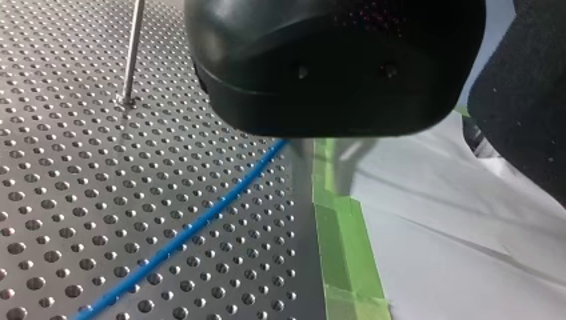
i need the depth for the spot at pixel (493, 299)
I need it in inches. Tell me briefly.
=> It's about 14.2 inches away.
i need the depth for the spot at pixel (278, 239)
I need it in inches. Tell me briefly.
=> It's about 12.6 inches away.
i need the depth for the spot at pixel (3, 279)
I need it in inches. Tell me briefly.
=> It's about 8.6 inches away.
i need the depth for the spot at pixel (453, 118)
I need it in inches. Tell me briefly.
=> It's about 30.3 inches away.
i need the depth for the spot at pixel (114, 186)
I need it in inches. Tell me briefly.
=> It's about 11.9 inches away.
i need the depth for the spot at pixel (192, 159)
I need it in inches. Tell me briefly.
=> It's about 14.2 inches away.
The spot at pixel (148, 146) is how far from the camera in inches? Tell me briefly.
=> Looks like 14.2 inches.
